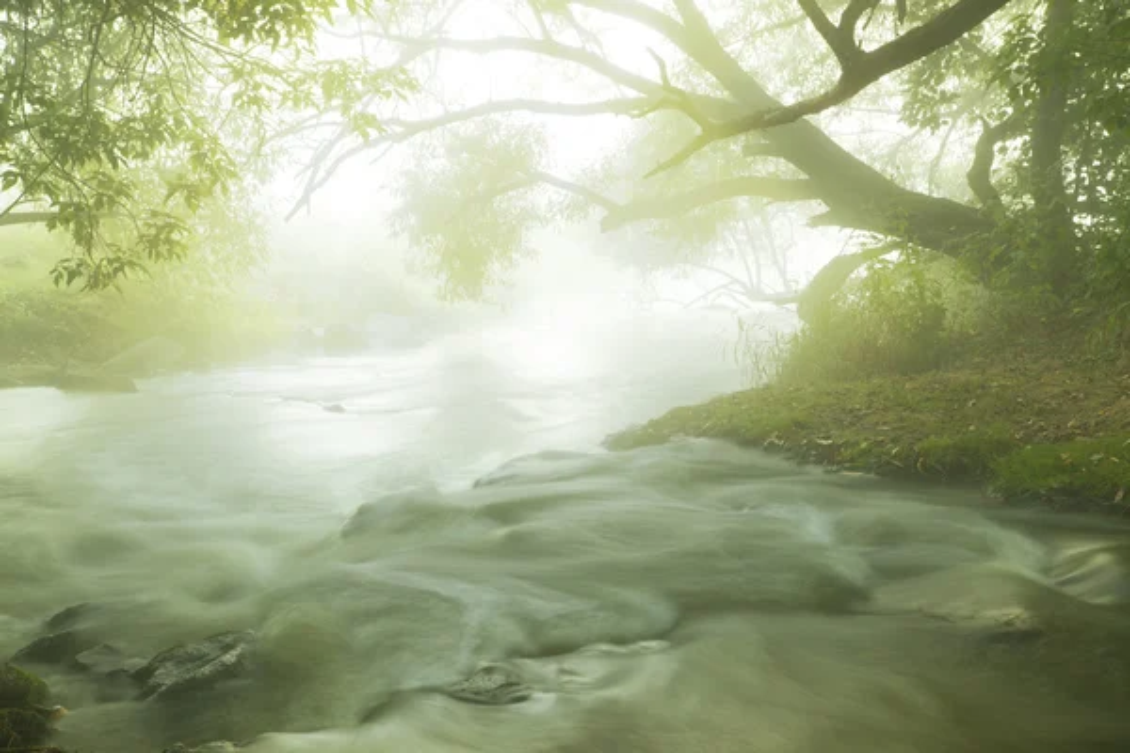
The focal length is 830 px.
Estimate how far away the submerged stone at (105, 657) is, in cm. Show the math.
Edges: (75, 656), (129, 660)
Physical size ≈ 31.0 cm
Apparent size = √((129 − 75)² + (660 − 656)²) = 54 px
Depth = focal length × physical size ÷ apparent size = 830 × 31.0 ÷ 54 = 476.5 cm
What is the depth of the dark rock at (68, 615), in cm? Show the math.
Edges: (44, 629), (93, 604)
Physical size ≈ 36.3 cm
Apparent size = √((93 − 44)² + (629 − 604)²) = 55 px
Depth = focal length × physical size ÷ apparent size = 830 × 36.3 ÷ 55 = 547.8 cm
